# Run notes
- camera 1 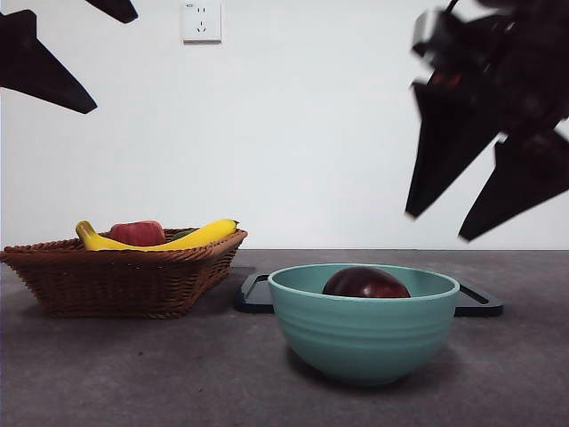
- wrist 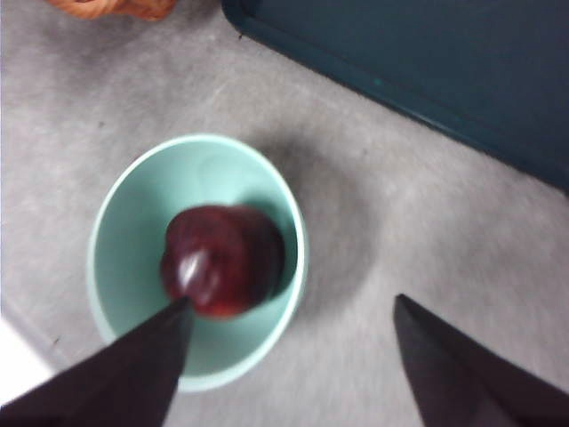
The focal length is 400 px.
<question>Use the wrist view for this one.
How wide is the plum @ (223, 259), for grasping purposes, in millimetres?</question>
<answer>65</answer>
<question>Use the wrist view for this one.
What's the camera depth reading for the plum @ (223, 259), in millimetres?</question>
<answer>192</answer>
